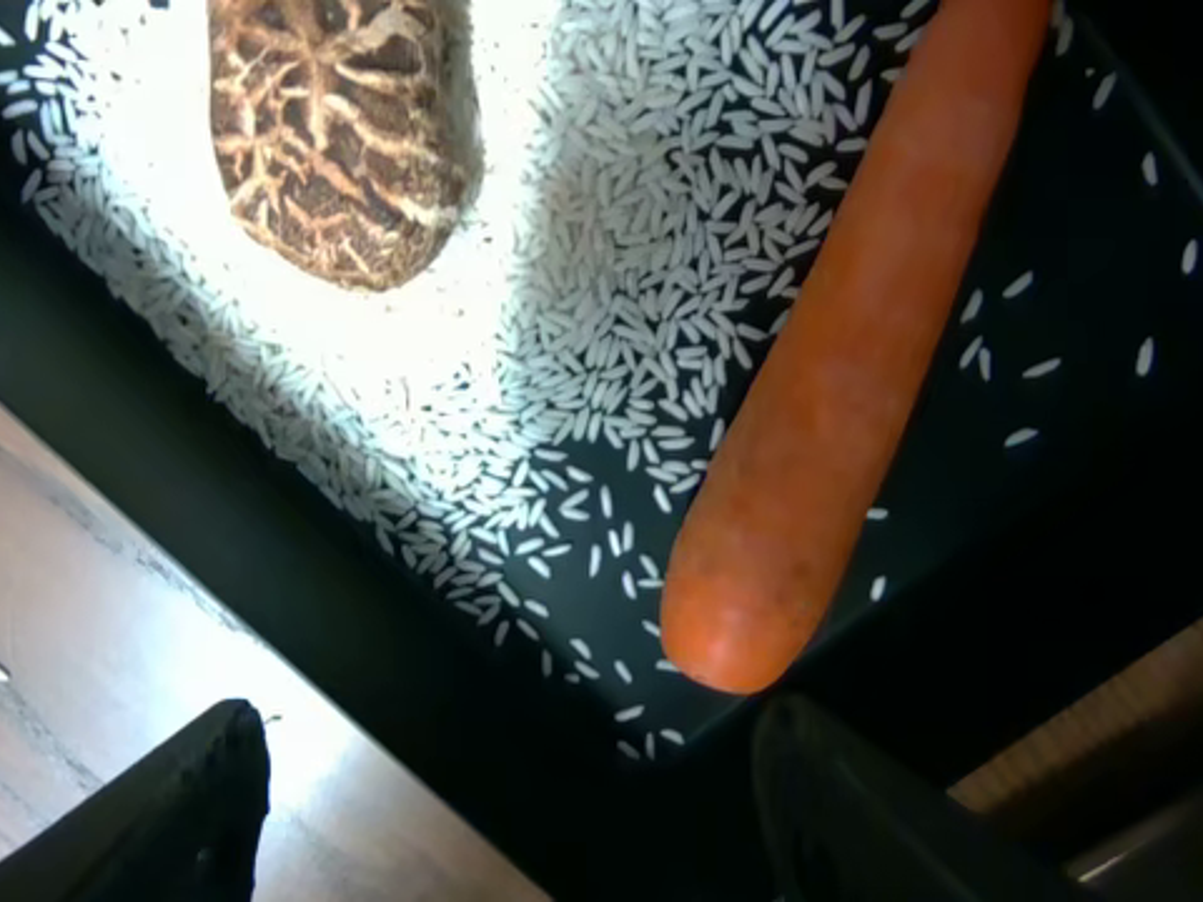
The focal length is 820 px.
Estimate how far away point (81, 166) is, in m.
0.16
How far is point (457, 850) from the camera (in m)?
0.20
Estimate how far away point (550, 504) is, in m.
0.17
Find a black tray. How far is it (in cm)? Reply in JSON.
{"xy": [454, 715], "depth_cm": 16.3}
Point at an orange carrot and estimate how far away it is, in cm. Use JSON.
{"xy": [858, 352], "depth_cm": 13.9}
